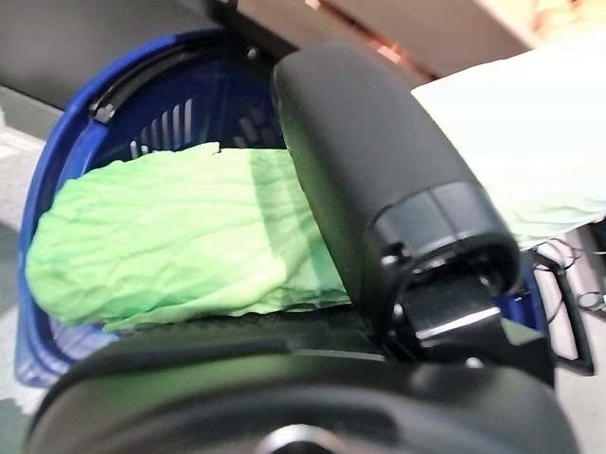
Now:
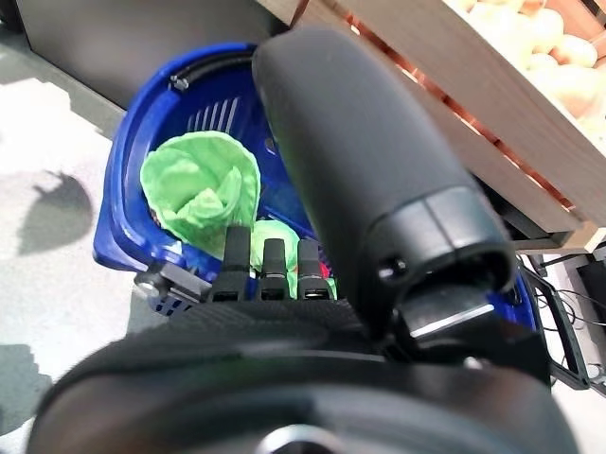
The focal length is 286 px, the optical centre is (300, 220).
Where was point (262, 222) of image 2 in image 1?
[245, 226]
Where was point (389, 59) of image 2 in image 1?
[360, 33]
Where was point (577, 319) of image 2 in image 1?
[574, 249]
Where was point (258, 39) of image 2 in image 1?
[197, 21]
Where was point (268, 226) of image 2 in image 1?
[252, 230]
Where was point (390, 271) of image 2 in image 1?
on the gripper
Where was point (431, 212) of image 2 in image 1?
moved
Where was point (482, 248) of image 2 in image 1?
on the gripper
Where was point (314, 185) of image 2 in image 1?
on the gripper
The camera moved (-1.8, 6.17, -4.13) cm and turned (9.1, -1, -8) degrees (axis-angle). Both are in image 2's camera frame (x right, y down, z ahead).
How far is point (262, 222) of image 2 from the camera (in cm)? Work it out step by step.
Same point in image 1: (245, 226)
Lens distortion: small
With the camera's turn undone = (245, 226) rotated by (-9.1, 1, 8) degrees = (246, 264)
Parallax in y = 264 - 222 = 42 px
Pixels from centre = 264 - 220 = 44 px
Depth = (focal length * move down - pixels from centre * move ahead) / parallax = (286 * 6.17 - 44 * (-4.13)) / 42 = (1764.62 - (-181.72)) / 42 = 1946.34 / 42 = 46.3 cm
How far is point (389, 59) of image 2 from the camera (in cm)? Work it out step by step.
Same point in image 1: (360, 33)
Lens distortion: small
With the camera's turn undone = (360, 33) rotated by (-9.1, 1, 8) degrees = (381, 101)
Parallax in y = 101 - 59 = 42 px
Pixels from centre = 101 - 220 = -119 px
Depth = (focal length * move down - pixels from centre * move ahead) / parallax = (286 * 6.17 - (-119) * (-4.13)) / 42 = (1764.62 - 491.47) / 42 = 1273.15 / 42 = 30.3 cm
